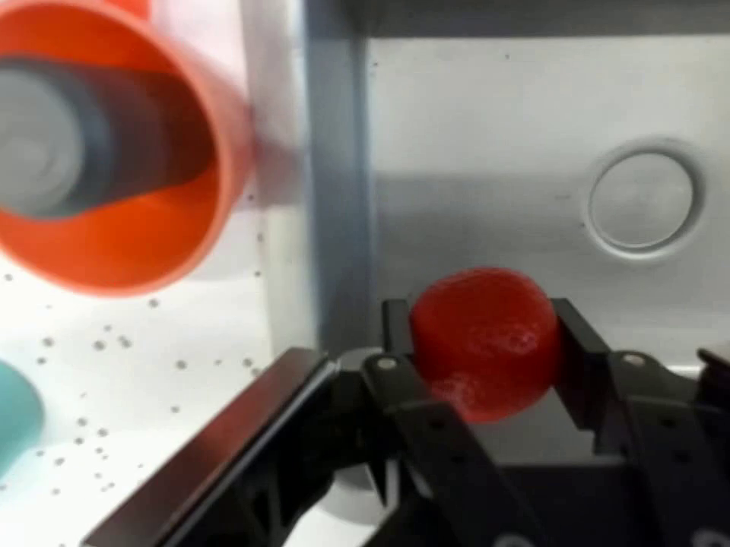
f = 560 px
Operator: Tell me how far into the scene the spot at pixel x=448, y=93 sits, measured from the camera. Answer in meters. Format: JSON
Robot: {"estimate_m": 0.195}
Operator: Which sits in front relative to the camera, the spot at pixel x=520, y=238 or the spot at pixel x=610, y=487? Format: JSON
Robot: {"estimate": "spot at pixel x=610, y=487"}
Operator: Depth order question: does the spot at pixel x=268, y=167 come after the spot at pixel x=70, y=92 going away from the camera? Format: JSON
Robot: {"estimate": true}
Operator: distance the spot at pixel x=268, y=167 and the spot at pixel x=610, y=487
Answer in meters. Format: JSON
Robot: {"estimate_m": 0.108}
